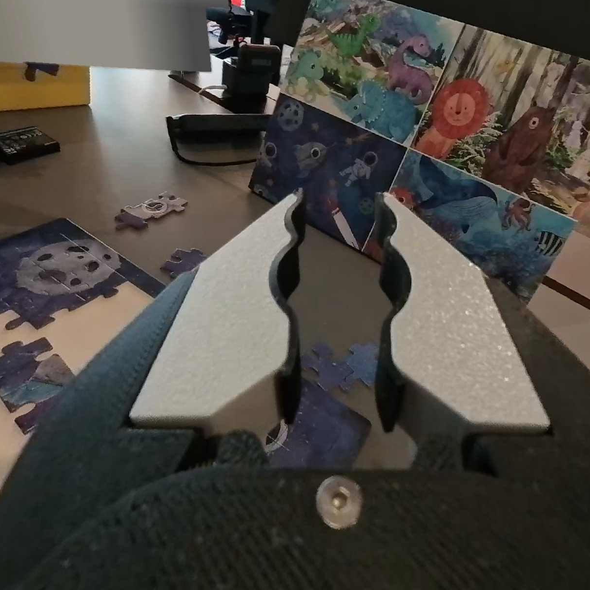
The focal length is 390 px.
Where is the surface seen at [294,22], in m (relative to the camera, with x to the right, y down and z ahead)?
(-0.001, -0.297, 0.381)

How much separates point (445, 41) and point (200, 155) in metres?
0.306

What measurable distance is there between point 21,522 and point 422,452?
0.179 feet

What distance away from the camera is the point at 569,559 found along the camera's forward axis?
0.047 metres

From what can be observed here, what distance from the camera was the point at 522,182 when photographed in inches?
11.32

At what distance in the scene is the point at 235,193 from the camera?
42.5cm

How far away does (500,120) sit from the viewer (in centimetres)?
28.3

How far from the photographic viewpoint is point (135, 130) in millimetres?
491

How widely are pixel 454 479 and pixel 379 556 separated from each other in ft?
0.044

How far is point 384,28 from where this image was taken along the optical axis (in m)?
0.309

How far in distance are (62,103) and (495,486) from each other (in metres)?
0.608

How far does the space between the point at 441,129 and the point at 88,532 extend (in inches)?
13.46

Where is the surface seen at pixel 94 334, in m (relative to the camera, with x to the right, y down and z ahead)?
(-0.125, 0.019, 0.278)

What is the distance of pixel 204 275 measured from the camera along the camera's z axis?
0.096 metres

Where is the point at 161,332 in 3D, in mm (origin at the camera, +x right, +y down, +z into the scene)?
(-25, 6, 84)

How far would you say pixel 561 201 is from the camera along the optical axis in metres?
0.277

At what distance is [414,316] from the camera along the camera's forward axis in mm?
81
